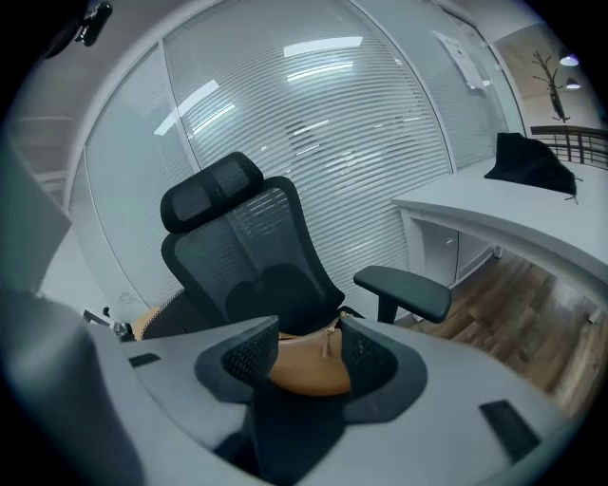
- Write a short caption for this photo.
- Black mesh office chair by a glass partition
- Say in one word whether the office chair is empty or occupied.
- Empty
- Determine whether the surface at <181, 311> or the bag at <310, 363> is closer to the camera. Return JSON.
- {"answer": "bag at <310, 363>"}
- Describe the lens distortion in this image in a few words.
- Strong fisheye curvature with dark corners
